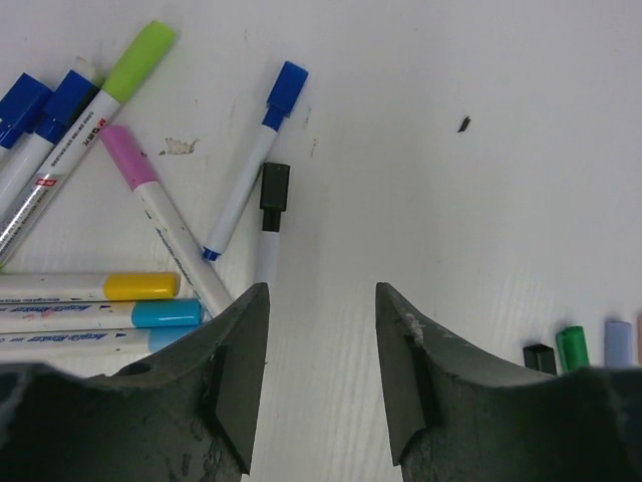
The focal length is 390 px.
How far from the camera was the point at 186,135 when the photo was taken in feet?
0.629

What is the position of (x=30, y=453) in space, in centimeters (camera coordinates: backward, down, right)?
(-3.4, 1.9, -2.6)

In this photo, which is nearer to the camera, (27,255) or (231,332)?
(231,332)

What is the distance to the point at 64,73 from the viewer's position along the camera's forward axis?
18.2cm

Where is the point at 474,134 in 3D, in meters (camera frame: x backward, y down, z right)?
(-0.216, -0.059, 0.082)

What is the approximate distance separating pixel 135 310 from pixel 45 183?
0.230ft

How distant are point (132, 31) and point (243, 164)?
81 millimetres

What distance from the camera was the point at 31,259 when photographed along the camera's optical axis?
7.20 inches

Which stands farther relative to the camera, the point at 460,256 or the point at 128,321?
the point at 460,256

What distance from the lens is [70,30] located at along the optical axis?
181 mm

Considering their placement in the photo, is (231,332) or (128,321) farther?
(128,321)

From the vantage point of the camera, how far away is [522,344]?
22.5 cm

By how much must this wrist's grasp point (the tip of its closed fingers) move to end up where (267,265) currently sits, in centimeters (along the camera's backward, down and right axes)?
(-4.8, -0.6, -2.8)

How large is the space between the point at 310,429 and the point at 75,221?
15.8 cm

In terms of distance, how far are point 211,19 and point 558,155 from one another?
20.3cm

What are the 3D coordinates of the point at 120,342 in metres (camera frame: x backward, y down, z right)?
(-0.181, 0.048, -0.096)

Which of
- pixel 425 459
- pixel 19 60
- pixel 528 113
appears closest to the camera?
pixel 425 459

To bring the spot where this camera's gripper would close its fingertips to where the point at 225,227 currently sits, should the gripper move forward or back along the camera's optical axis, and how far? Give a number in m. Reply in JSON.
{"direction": "forward", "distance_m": 0.043}

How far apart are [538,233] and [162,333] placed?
0.689 ft

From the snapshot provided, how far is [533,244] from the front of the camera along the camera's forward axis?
22.4cm

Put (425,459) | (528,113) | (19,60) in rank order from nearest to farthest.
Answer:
(425,459), (19,60), (528,113)

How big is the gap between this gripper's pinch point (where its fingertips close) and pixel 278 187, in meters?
0.065

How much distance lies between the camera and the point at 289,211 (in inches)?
7.94

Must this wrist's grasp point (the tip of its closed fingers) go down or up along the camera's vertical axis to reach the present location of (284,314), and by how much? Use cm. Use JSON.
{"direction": "down", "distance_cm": 1.9}

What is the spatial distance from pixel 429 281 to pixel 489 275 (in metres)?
0.036

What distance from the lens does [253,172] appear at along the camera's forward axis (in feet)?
0.640

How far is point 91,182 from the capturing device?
0.186 metres
